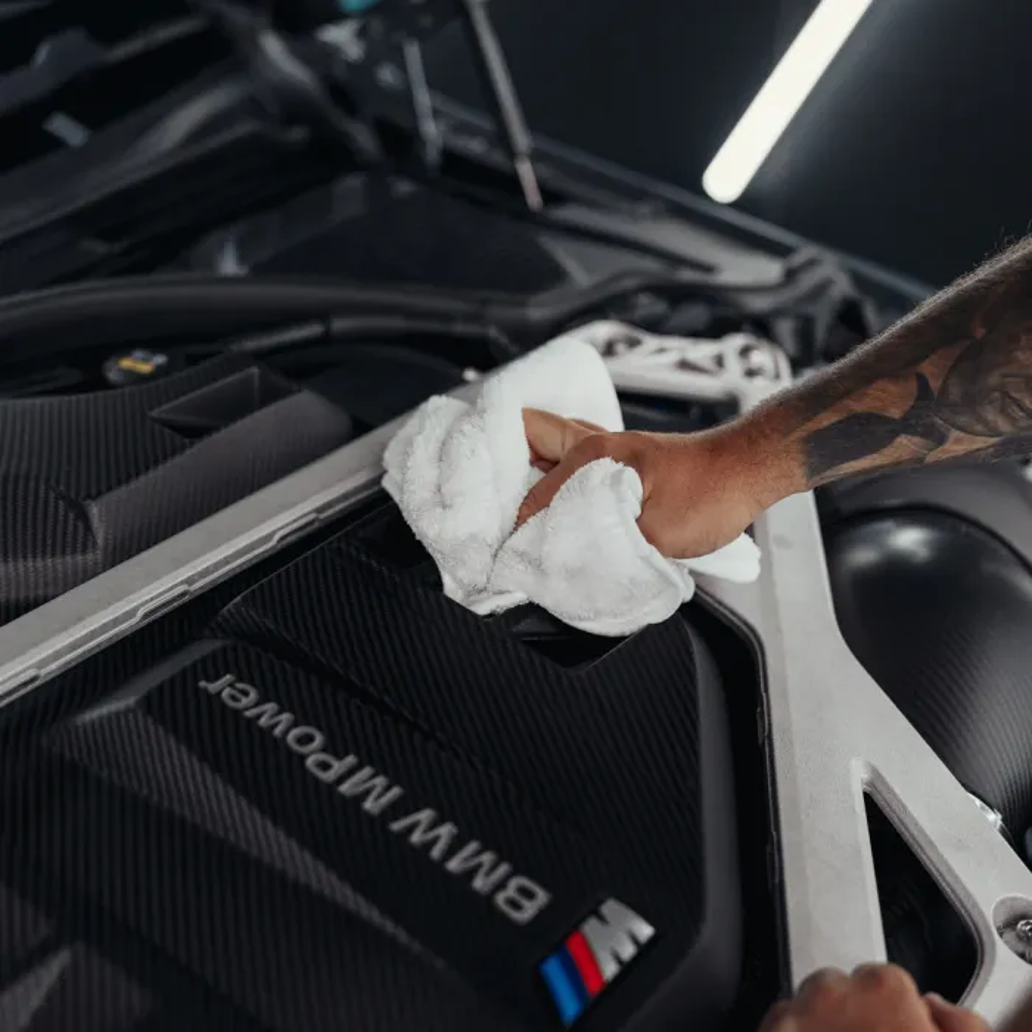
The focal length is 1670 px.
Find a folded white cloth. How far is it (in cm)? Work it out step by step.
Location: (563, 538)
Edges: (416, 412), (675, 606)
Span in pixels = √((675 - 416)² + (606 - 412)²) = 324 px
Real span ≈ 20.2 cm
Distance from the camera = focal length · real span / span in pixels = 1670 · 20.2 / 324 = 104.1 cm
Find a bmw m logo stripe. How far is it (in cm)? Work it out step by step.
Location: (593, 957)
Edges: (555, 1003), (633, 911)
Span in pixels = √((633 - 555)² + (1003 - 911)²) = 121 px
Real span ≈ 6.3 cm
Distance from the camera = focal length · real span / span in pixels = 1670 · 6.3 / 121 = 87.0 cm
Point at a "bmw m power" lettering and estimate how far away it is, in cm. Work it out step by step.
Location: (385, 807)
Edges: (199, 683), (538, 913)
Span in pixels = √((538 - 199)² + (913 - 683)²) = 410 px
Real span ≈ 22.6 cm
Distance from the camera = focal length · real span / span in pixels = 1670 · 22.6 / 410 = 92.1 cm
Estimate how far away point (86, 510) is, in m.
1.08
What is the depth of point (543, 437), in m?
1.09
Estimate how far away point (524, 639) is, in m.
1.04
